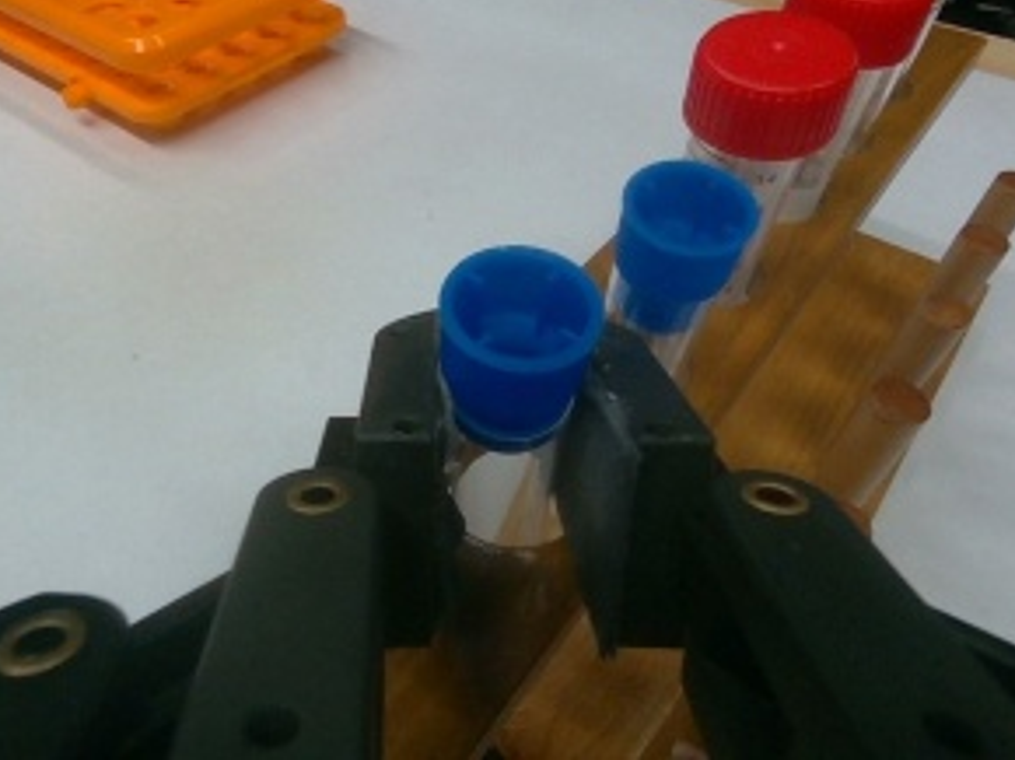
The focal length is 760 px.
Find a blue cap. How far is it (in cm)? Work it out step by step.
Location: (523, 299)
Opposite edges: (519, 246), (519, 450)
Size in pixels = 450 - 246 = 204 px
Actual size ~ 2.3 cm
Distance from the camera = focal length * actual size / size in pixels = 760 * 2.3 / 204 = 8.6 cm
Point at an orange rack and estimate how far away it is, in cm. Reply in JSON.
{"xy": [152, 12], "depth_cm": 31.7}
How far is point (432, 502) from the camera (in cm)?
7.7
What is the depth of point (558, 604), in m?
0.095
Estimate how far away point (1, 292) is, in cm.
26.8
